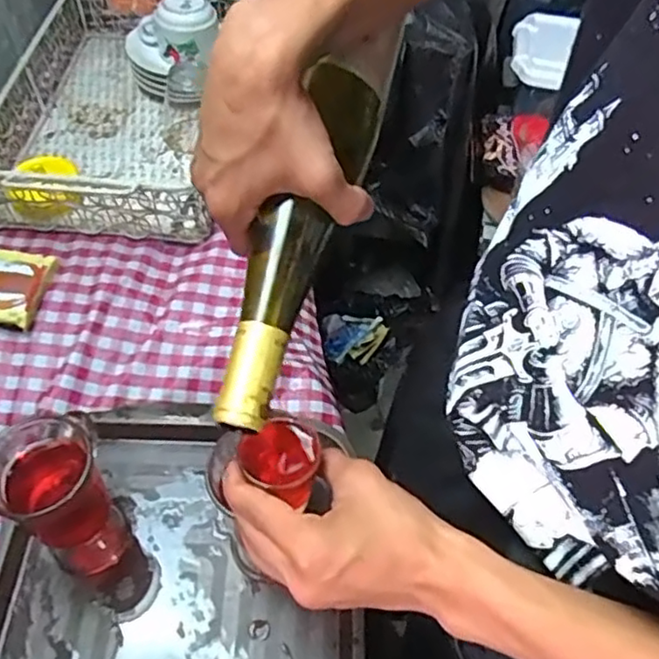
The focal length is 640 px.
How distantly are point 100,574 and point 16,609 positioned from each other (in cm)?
6.6

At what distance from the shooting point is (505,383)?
0.327 m

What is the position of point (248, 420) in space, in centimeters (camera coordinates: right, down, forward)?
(-4.2, 4.8, 33.6)

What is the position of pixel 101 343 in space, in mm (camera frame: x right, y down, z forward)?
(-225, 14, 638)

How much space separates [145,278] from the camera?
0.689 metres

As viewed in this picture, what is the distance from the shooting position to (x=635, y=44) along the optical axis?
0.252 m

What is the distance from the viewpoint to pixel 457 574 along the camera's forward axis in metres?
0.325

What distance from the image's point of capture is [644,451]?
274 millimetres

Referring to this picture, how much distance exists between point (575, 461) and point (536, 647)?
3.78 inches

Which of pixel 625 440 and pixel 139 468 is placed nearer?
pixel 625 440

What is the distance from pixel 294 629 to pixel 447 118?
2.682 feet

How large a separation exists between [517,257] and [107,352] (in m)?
0.448

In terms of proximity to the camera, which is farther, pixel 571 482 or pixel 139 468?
pixel 139 468

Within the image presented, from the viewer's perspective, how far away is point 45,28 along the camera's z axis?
2.608 ft

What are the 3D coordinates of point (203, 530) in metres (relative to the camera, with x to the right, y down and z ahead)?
(-0.111, 0.176, 0.565)

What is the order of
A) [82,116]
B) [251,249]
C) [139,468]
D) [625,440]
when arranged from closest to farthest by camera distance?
1. [625,440]
2. [251,249]
3. [139,468]
4. [82,116]

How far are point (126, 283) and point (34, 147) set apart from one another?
0.837ft

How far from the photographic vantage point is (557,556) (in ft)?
1.108

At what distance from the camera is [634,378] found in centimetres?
27.6

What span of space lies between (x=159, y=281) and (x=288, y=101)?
1.312 feet

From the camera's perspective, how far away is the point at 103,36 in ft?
3.051

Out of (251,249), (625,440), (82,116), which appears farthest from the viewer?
(82,116)
